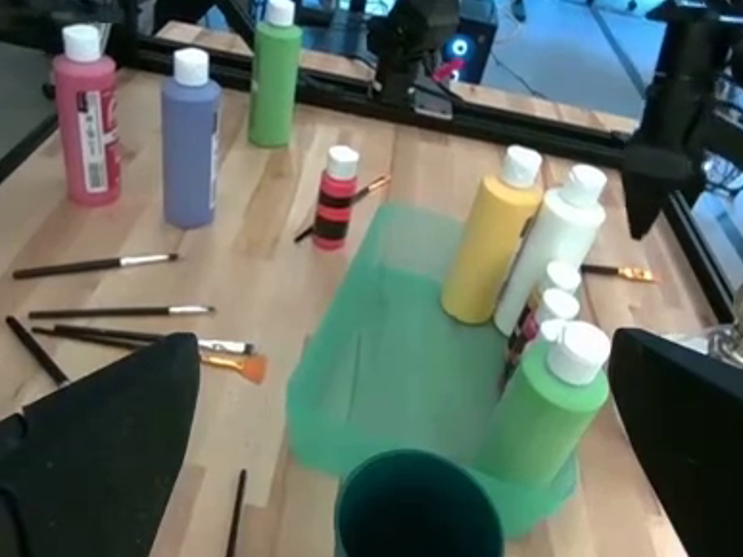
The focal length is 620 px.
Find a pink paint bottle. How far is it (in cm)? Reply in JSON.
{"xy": [85, 70], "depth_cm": 51.3}
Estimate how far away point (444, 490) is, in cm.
32.5
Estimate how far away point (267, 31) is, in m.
0.648
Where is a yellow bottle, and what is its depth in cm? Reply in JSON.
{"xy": [507, 196], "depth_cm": 47.3}
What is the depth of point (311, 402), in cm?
45.6
